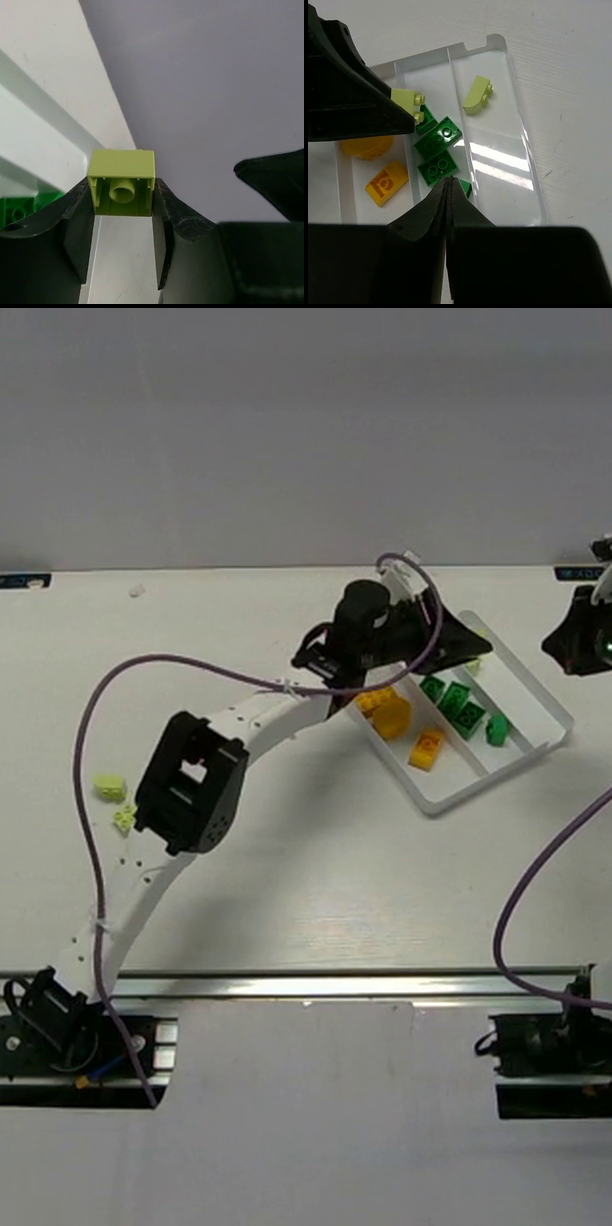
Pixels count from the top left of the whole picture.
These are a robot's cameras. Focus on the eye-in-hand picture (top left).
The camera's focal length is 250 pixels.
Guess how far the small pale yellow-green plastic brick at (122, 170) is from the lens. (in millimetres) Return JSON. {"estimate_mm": 121}
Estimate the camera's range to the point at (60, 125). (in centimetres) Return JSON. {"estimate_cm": 28.5}
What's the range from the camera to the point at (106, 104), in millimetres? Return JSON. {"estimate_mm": 418}
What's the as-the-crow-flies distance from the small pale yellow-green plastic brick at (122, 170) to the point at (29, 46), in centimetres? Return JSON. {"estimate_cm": 23.3}
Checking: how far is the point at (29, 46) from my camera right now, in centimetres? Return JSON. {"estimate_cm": 27.1}
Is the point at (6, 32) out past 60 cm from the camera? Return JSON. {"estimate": false}
